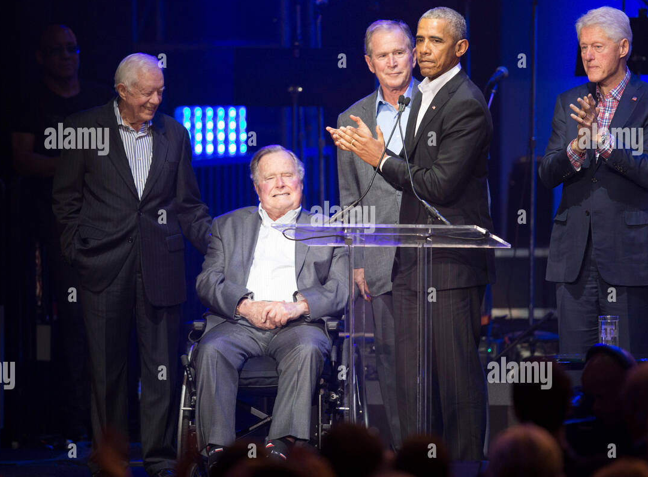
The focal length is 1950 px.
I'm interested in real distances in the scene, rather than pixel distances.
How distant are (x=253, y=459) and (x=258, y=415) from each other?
14.3ft

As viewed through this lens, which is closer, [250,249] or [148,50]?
[250,249]

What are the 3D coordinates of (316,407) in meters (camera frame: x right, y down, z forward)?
(-0.03, 0.66, 7.69)

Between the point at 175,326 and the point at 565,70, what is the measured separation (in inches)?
238

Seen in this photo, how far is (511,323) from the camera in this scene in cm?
1215

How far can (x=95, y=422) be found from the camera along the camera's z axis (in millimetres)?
8022

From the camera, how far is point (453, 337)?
720 centimetres

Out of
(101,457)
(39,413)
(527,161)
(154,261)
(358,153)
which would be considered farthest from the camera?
(527,161)

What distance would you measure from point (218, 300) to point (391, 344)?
1027 millimetres

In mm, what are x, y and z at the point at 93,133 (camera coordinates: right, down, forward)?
(-967, -440, 8191)

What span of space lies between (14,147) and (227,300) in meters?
1.76

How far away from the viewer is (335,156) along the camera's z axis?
13.5m

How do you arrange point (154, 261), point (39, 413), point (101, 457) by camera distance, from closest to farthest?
point (101, 457) → point (154, 261) → point (39, 413)

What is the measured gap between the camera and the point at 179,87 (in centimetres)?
1050

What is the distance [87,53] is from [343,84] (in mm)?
1534

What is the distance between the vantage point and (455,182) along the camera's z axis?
23.4 ft

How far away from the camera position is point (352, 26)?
12191 millimetres

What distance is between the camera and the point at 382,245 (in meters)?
6.71

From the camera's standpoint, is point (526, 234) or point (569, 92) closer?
point (569, 92)

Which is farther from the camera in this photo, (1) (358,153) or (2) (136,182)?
(2) (136,182)

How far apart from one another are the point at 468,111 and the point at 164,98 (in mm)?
3512

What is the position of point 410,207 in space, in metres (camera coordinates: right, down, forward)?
(0.33, -0.12, 7.42)

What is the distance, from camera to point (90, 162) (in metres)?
8.17
